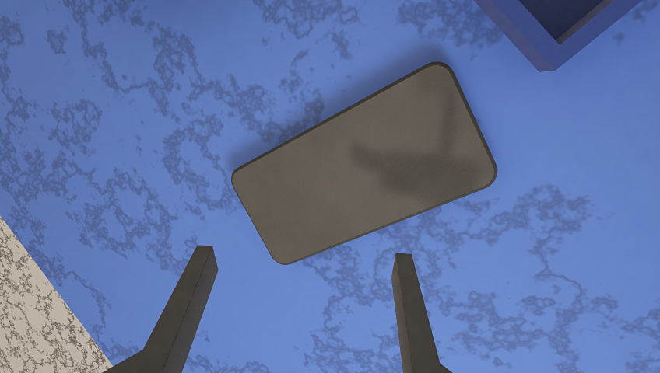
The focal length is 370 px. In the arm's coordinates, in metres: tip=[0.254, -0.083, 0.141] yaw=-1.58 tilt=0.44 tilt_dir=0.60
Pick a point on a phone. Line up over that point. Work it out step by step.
Phone: pixel (367, 167)
Spot straight below the gripper: (364, 184)
Gap right in the picture ~ 0.002 m
Gap up in the picture ~ 0.011 m
Picture right, in the arm's axes = (cos(yaw), sin(yaw)) = (cos(-1.58), sin(-1.58)) = (-0.009, -1.000)
Picture up, in the arm's axes = (-sin(yaw), cos(yaw)) = (1.000, -0.009)
Move = gap right * picture right + gap up * picture up = 0.002 * (-0.009, -1.000) + 0.011 * (1.000, -0.009) = (0.011, -0.002) m
Target = tip + move = (0.254, -0.083) + (0.011, -0.002) = (0.265, -0.085) m
Length of the move = sqrt(0.011**2 + (-0.002)**2) = 0.011 m
Lined up to begin with (within 0.02 m)? 0.011 < 0.02, so yes
